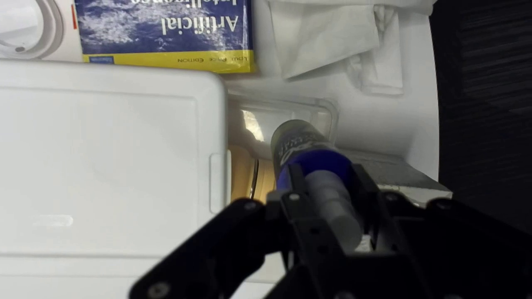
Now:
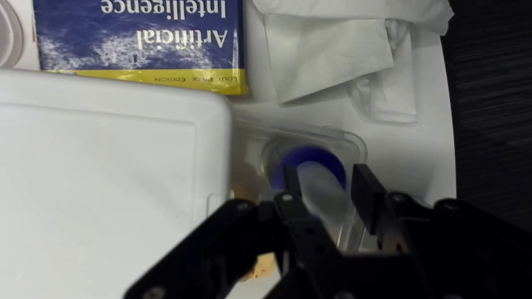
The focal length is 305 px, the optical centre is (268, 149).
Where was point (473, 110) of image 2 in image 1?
[477, 78]
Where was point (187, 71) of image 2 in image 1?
[205, 53]
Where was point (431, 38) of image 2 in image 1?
[419, 18]
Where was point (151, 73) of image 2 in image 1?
[175, 55]
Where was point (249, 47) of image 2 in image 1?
[257, 29]
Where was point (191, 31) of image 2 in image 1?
[207, 18]
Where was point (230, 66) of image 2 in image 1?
[241, 48]
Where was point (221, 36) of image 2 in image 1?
[233, 21]
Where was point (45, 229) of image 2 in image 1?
[101, 183]
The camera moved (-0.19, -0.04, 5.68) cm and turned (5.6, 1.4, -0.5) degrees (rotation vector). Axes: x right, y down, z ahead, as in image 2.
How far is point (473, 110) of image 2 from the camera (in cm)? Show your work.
In image 1: (477, 78)
Lens distortion: small
Without the rotation = (477, 78) rotated by (-5.6, -1.4, 0.5) degrees = (463, 111)
Shift in x = 463 − 473 = -10 px
Pixels from centre = 463 − 268 = 195 px
Depth = (focal length × move right − pixels from centre × move ahead) / shift = (305 × (-0.19) − 195 × 5.68) / (-10) = (-57.95 − 1107.6) / (-10) = -1165.55 / (-10) = 116.6 cm
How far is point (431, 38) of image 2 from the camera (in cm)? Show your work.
In image 1: (419, 18)
Lens distortion: small
Without the rotation = (419, 18) rotated by (-5.6, -1.4, 0.5) degrees = (406, 54)
Shift in x = 406 − 431 = -25 px
Pixels from centre = 406 − 268 = 138 px
Depth = (focal length × move right − pixels from centre × move ahead) / shift = (305 × (-0.19) − 138 × 5.68) / (-25) = (-57.95 − 783.84) / (-25) = -841.79 / (-25) = 33.7 cm
